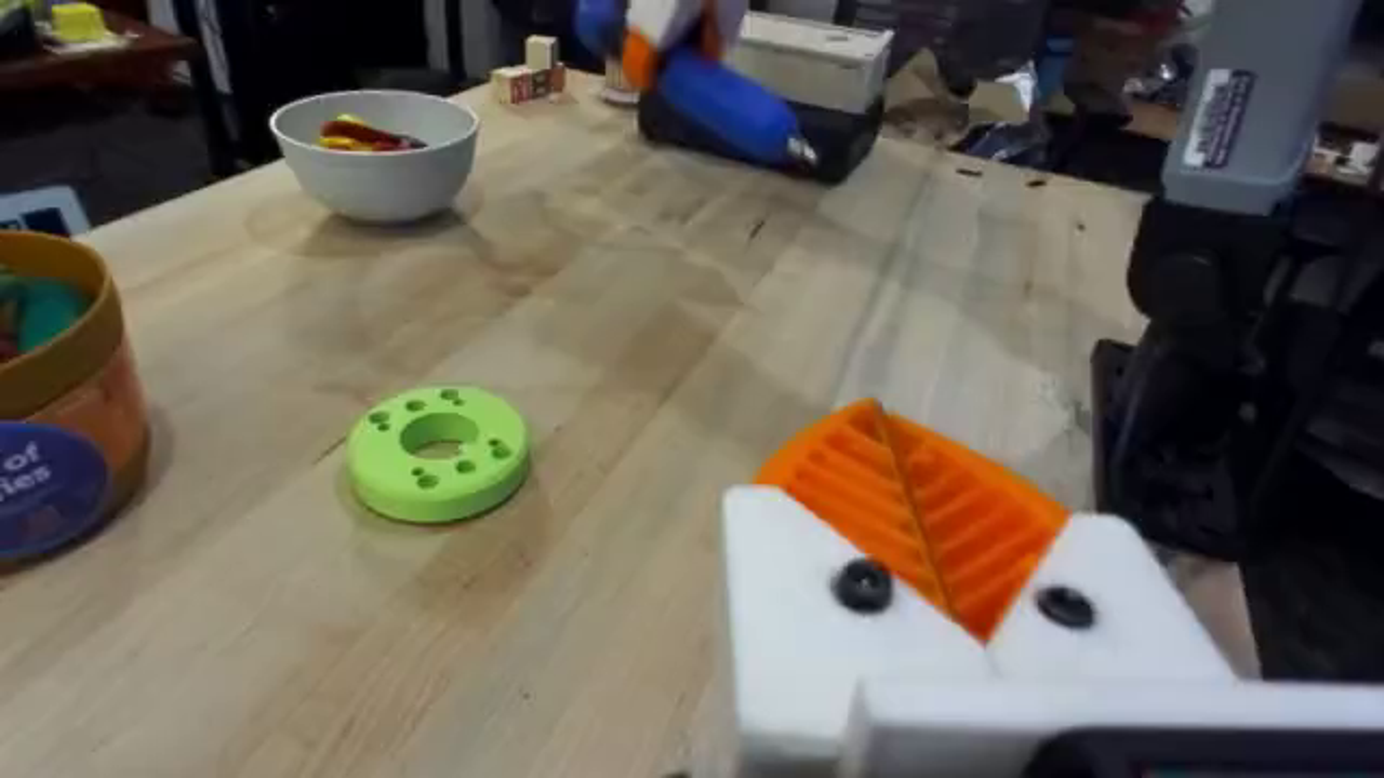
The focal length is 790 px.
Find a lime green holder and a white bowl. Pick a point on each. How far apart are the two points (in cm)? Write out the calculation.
Lime green holder: at (440, 441), depth ≈ 41.7 cm
White bowl: at (381, 186), depth ≈ 57.2 cm
Gap in the image plane ≈ 19.8 cm
Depth gap = 57.2 − 41.7 = 15.5 cm
Distance = √(gap in the image plane² + depth gap²) = √(19.8² + 15.5²) = 25.1 cm
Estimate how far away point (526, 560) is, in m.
0.363
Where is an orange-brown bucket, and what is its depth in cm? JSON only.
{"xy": [74, 450], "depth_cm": 32.2}
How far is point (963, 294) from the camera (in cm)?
62.0
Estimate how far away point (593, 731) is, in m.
0.299
